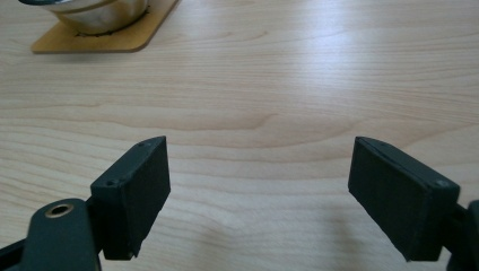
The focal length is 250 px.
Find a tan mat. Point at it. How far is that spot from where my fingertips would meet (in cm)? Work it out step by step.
Where the fingertips would meet: pixel (258, 149), depth ~ 11.2 cm
Tan mat: pixel (118, 38), depth ~ 24.3 cm
Forward = object depth - fingertip depth = 24.3 - 11.2 = 13.1 cm
Right of the fingertips ~ -12.9 cm
Down from the fingertips ~ -10.2 cm
Straight-line distance = sqrt(forward**2 + right**2 + down**2) = sqrt(13.1**2 + (-12.9)**2 + (-10.2)**2) = 21.0 cm
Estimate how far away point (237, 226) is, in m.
0.12
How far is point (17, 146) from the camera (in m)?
0.18
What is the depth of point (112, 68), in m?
0.22
